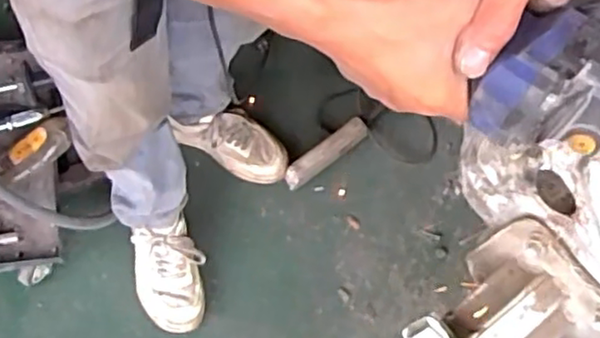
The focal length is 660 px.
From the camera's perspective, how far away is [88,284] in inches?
43.62

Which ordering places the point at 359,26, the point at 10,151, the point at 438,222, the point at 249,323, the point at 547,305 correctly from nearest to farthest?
the point at 359,26 < the point at 547,305 < the point at 10,151 < the point at 249,323 < the point at 438,222

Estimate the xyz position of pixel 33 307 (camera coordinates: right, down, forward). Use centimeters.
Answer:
(-45.2, 23.6, 108.1)

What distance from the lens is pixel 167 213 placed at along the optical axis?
101.8 centimetres

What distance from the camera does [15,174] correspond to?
1025mm

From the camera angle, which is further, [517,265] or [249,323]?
[249,323]

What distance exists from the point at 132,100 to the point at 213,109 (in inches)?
16.38

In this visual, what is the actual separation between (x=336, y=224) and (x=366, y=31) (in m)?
0.86

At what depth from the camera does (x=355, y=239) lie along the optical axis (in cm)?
120.3

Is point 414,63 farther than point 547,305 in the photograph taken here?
No

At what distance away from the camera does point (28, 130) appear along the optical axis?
41.90 inches

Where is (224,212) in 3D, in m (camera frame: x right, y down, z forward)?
(-0.137, 0.077, 1.180)

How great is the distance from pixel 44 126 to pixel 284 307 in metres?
0.50

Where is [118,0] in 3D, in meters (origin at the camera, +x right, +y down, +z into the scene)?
(-0.155, -0.144, 0.541)

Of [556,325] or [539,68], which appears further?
[556,325]

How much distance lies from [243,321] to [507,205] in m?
0.59

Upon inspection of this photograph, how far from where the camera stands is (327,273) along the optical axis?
1.17 meters

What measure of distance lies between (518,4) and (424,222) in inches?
35.27

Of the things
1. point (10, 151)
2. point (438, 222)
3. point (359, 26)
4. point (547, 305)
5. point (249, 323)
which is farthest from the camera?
point (438, 222)

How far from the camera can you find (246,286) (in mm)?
1145

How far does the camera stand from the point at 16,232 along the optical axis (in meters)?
1.02

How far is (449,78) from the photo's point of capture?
0.38 meters

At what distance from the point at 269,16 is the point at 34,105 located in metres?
0.84
